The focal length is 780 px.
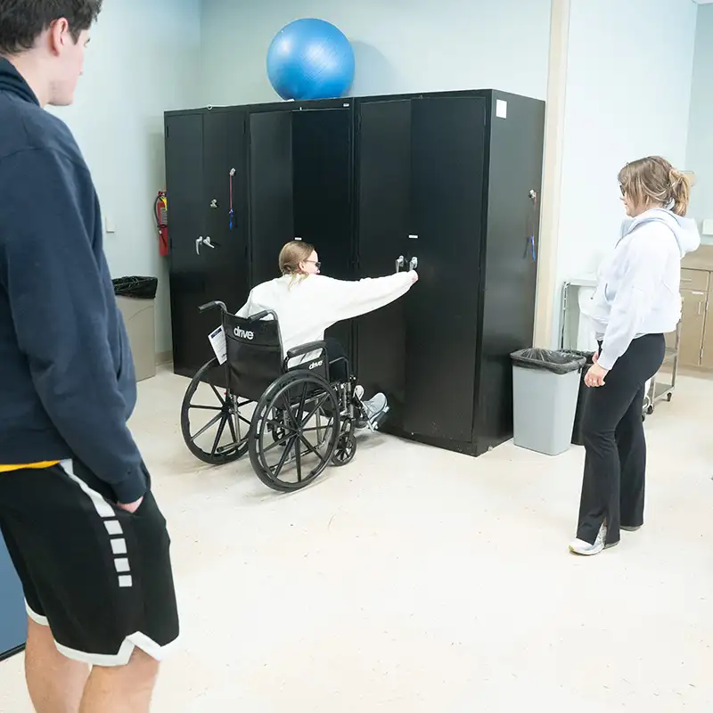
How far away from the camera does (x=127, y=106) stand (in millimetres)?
5254

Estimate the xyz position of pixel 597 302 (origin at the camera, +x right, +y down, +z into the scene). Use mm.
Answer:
(842, -188, 2732)

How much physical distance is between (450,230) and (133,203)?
8.62 feet

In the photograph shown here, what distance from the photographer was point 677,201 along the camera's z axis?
2656 millimetres

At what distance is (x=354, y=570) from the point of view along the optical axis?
8.98 feet

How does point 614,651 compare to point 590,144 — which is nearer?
point 614,651

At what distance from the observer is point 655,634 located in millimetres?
2371

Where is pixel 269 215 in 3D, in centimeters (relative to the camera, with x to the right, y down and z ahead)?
(-51, -83, 462)

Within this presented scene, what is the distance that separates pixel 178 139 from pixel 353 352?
6.55ft

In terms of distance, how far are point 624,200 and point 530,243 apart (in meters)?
1.31

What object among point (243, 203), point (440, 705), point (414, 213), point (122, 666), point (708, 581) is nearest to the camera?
point (122, 666)

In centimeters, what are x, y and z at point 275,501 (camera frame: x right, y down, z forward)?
(-34, 61, 331)

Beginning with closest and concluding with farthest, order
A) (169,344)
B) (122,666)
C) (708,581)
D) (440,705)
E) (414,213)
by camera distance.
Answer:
(122,666), (440,705), (708,581), (414,213), (169,344)

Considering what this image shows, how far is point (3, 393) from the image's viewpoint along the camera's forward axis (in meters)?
1.18

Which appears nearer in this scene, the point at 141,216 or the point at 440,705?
the point at 440,705

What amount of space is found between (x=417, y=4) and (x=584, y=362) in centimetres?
224

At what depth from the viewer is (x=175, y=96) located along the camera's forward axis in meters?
5.57

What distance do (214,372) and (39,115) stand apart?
405 centimetres

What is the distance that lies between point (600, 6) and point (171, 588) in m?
3.96

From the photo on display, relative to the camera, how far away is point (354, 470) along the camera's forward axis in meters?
3.67

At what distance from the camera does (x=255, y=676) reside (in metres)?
2.16

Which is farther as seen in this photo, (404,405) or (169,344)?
(169,344)

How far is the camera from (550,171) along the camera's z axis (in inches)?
157
